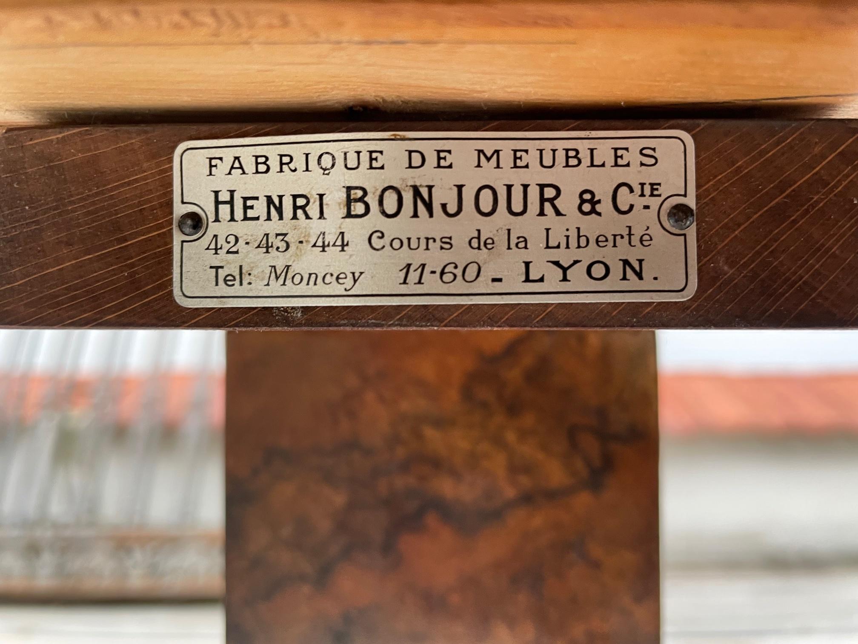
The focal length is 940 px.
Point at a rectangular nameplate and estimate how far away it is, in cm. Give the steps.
Location: (435, 220)
Edge pixels: (173, 228), (692, 216)
Size in pixels = √((692 − 173)² + (228 − 216)²) = 519 px
Physical size ≈ 6.0 cm
Distance from the camera = focal length × physical size ÷ size in pixels = 940 × 6.0 ÷ 519 = 10.9 cm
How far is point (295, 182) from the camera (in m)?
0.109
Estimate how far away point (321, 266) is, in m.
0.109
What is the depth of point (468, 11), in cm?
9.5
